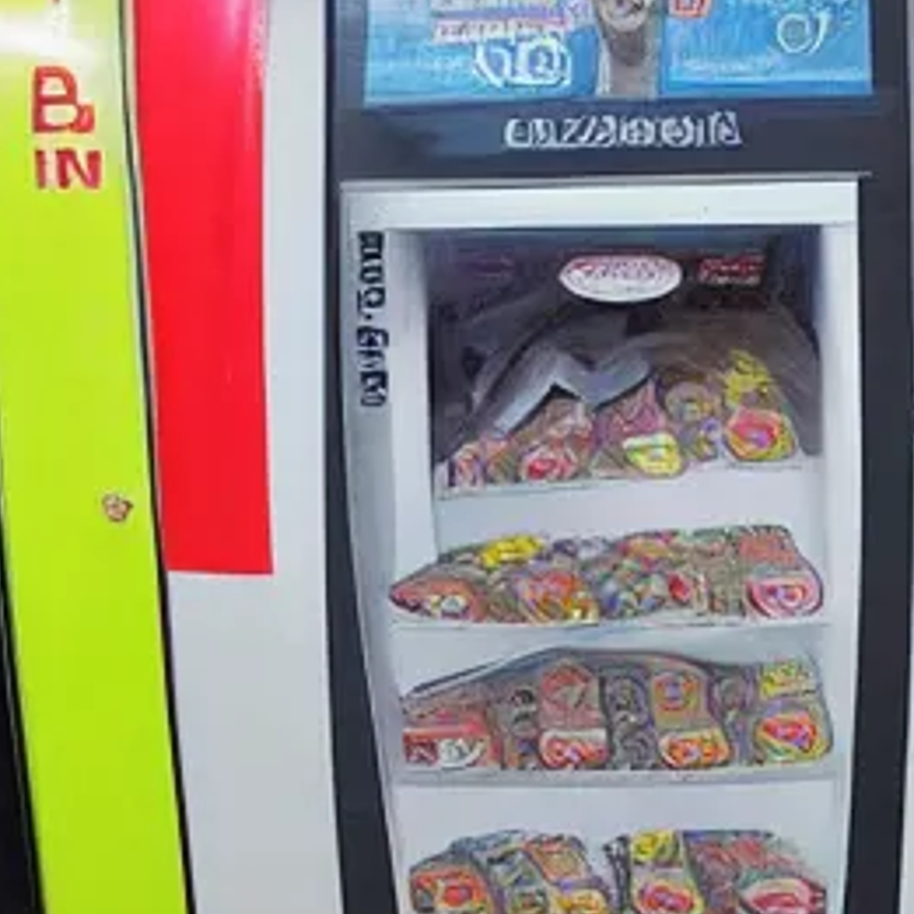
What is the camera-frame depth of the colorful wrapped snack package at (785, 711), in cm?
119.8
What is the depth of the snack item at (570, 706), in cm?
120.4
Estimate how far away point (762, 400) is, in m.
1.190
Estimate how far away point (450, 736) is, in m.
1.194
